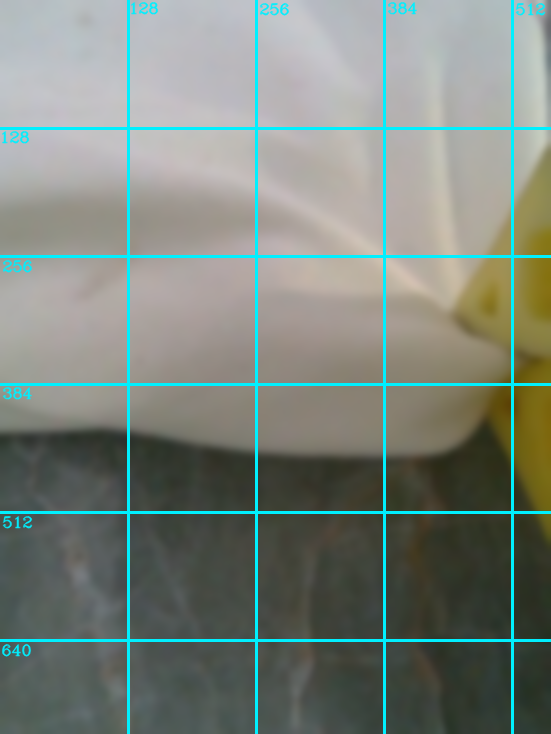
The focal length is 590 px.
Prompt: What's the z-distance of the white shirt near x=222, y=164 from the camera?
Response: 10.2 cm.

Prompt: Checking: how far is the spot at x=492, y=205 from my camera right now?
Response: Somewhere near 11.0 cm.

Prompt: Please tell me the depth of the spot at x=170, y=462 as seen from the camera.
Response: The camera is 9.1 cm from the spot at x=170, y=462.

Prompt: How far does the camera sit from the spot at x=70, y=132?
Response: Approximately 10.0 cm.

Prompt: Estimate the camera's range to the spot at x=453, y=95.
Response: It's 11.8 cm away.

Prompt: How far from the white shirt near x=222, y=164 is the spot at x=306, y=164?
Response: Estimated: 1.5 cm.

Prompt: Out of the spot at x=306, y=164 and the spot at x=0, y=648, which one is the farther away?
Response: The spot at x=306, y=164 is further.

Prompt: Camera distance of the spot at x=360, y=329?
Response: I'd estimate 9.2 cm.

